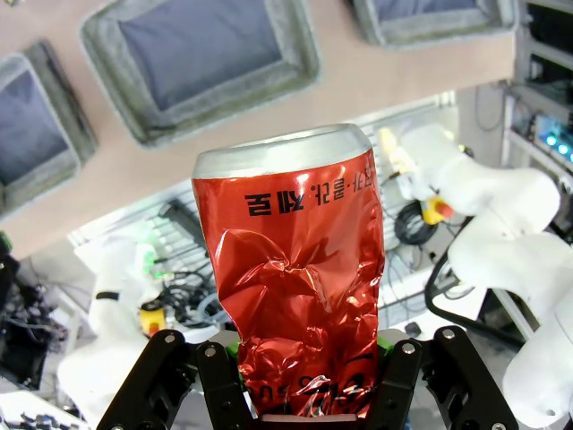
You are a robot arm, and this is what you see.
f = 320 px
**How far is pixel (158,47) from where the picture was taken?**
16.2 inches

**How far back from the lens is pixel (175,162)?**
21.0 inches

**Pixel (500,399) is how far from the camera?**
2.8 inches

**checking depth order, pixel (258,78) or pixel (185,12) nearer the camera?**
pixel (185,12)

**Where along the depth axis is pixel (216,29), counting from the camera?**
16.3 inches

